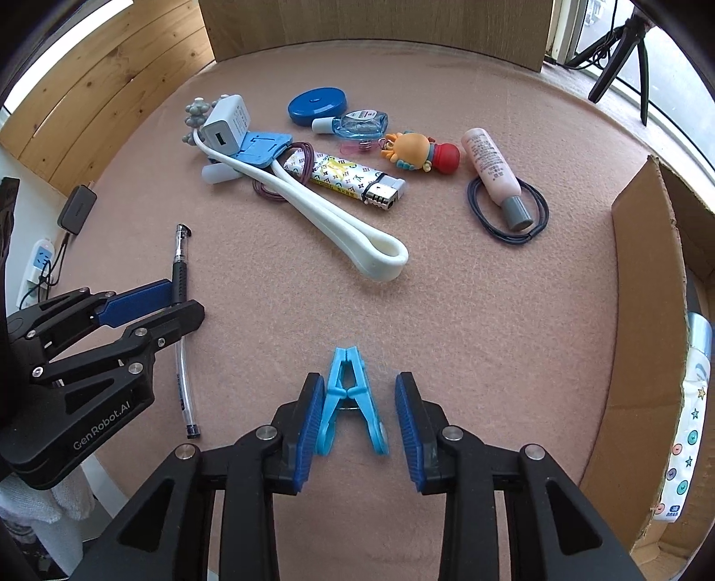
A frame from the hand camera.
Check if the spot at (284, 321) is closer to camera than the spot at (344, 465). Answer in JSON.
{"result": false}
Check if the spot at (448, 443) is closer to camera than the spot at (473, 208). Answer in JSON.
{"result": true}
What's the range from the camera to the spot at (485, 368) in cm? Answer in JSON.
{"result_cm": 12.1}
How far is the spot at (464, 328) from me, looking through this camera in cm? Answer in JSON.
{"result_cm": 12.8}
